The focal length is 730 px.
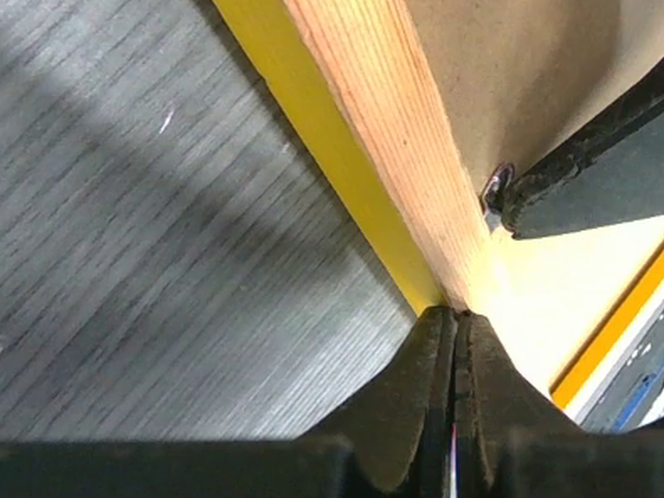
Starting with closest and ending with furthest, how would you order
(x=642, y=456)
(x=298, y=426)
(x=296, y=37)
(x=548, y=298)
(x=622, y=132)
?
(x=642, y=456) → (x=296, y=37) → (x=622, y=132) → (x=298, y=426) → (x=548, y=298)

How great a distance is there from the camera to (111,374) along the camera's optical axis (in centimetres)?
11.8

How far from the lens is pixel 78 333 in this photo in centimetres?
11.0

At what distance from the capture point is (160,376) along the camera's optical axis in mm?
125

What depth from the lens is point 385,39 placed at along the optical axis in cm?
9.4

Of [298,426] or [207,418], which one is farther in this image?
[298,426]

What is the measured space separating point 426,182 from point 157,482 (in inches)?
3.44

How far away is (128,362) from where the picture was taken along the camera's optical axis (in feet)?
0.390

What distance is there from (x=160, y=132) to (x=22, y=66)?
0.019 metres

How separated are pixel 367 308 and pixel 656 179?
0.221 feet

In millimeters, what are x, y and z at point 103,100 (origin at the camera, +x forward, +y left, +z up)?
(94, 27, 18)

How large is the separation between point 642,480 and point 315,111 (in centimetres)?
8.1

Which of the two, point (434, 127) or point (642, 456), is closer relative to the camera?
point (642, 456)

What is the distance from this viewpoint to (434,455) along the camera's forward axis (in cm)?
7.4

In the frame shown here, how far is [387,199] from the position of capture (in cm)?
11.6

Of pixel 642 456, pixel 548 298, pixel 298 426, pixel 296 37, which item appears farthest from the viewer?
pixel 548 298

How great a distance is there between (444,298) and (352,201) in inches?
1.21

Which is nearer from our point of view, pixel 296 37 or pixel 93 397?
pixel 296 37

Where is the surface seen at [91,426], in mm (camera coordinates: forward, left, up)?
(121, 36, -27)

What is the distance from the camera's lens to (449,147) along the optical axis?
0.115 metres

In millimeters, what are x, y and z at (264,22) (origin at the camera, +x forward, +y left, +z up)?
(91, 8, 28)

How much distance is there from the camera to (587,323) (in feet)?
0.794

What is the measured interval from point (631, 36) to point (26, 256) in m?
0.131
